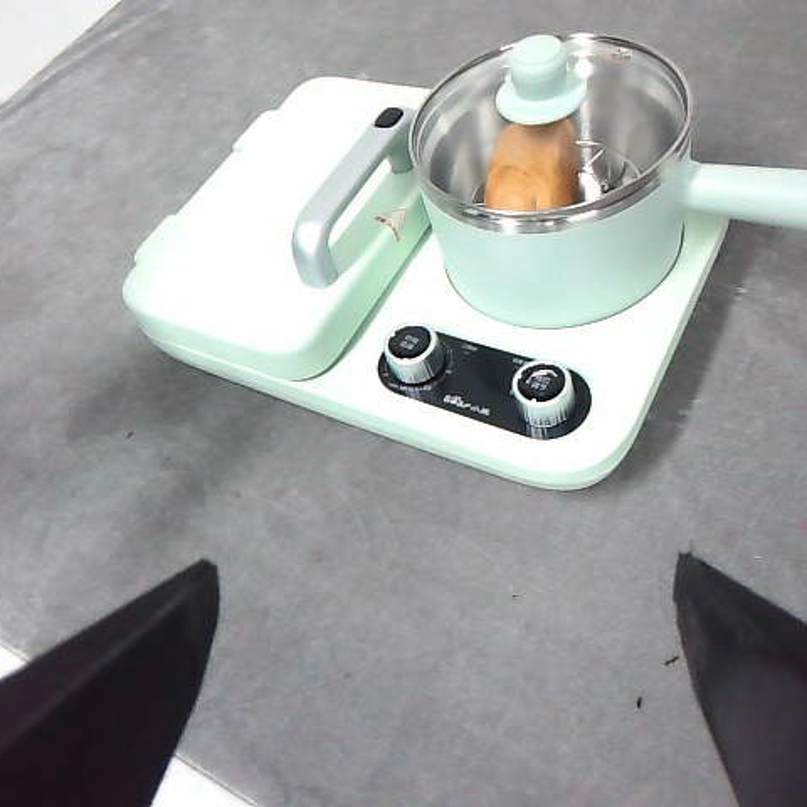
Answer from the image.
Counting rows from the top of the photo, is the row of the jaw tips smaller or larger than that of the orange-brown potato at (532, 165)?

larger

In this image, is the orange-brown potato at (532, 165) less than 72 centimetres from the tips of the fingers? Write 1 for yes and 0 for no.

1

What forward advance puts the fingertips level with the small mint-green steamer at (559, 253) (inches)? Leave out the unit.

12

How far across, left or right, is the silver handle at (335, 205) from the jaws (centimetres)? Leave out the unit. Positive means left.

+7

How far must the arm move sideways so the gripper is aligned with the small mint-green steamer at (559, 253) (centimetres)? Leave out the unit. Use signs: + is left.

-6

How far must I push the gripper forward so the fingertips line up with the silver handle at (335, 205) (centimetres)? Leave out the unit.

36

